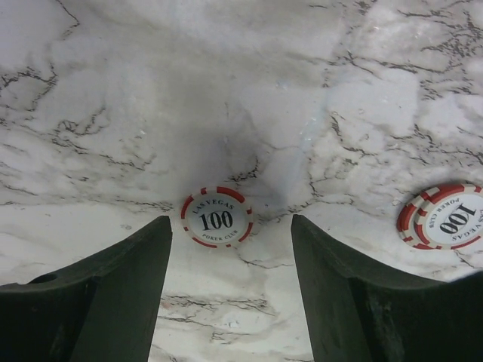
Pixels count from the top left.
1. Please estimate how far the red-and-white chip @ [216, 216] lies ahead of the gripper tips along its pointing axis. I need it in cm.
1.2 centimetres
2. Which way is the red-and-white chip @ [216, 216] from the fingertips, left or right, and how far? I need it in cm.
0.9 centimetres left
